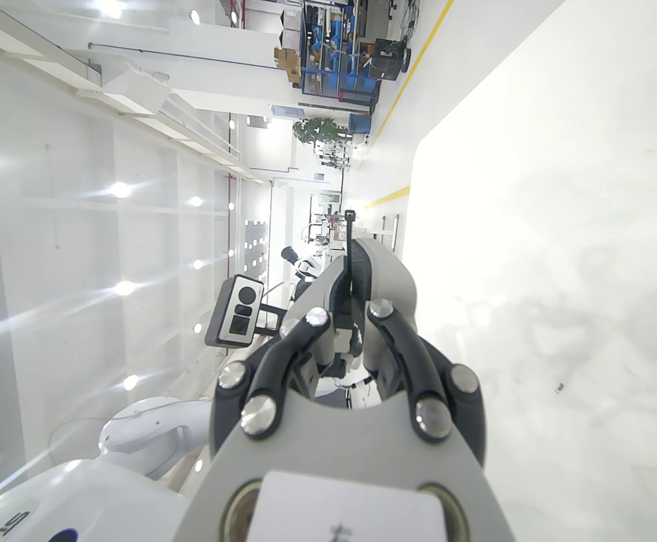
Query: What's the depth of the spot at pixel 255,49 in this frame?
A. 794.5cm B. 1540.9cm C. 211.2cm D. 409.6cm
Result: D
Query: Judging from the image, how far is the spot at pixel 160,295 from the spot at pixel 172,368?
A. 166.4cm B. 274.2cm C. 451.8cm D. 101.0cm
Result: A
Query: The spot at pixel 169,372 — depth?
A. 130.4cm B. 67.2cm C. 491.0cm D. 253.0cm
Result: C
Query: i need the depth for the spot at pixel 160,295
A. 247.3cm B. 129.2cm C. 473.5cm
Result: C
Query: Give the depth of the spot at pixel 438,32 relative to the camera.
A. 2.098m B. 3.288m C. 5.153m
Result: A
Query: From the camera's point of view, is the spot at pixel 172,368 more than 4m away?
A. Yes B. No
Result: A
